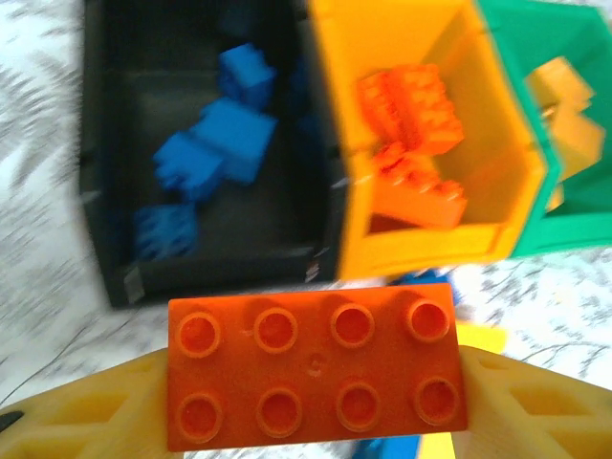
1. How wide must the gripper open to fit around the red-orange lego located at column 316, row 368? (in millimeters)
30
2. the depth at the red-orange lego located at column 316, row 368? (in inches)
3.1
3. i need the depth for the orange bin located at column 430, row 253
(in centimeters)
22.5
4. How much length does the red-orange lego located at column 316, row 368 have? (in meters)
0.064
